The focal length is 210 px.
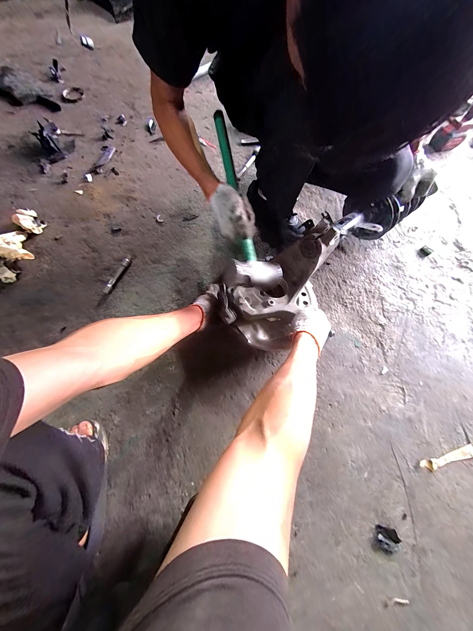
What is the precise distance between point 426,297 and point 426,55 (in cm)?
57.9

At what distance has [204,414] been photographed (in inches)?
23.02

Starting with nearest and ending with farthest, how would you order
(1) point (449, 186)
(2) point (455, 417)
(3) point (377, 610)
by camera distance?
1. (3) point (377, 610)
2. (2) point (455, 417)
3. (1) point (449, 186)

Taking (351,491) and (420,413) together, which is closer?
(351,491)

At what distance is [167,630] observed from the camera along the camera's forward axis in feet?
0.372

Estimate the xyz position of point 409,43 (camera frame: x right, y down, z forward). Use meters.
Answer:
(0.280, -0.439, 0.344)

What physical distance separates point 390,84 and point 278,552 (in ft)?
2.259

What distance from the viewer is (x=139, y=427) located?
1.838 ft

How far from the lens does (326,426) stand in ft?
1.821

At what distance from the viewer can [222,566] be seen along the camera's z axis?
133mm

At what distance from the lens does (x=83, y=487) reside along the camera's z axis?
43.7 cm

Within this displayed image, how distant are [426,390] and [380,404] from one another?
0.143 meters

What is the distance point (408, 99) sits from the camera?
41.6cm

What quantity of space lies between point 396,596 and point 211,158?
1363mm

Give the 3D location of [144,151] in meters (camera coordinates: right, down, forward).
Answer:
(-0.360, -0.644, 0.836)

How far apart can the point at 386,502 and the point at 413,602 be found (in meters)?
0.175

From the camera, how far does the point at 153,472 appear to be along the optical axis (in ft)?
1.726

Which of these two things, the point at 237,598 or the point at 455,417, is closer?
the point at 237,598

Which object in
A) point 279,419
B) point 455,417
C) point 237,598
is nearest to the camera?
point 237,598

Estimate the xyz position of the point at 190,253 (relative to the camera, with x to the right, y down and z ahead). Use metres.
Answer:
(-0.156, -0.211, 0.722)

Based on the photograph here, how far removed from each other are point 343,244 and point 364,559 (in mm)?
838

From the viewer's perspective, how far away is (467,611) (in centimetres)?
45.2

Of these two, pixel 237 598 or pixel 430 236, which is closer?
pixel 237 598
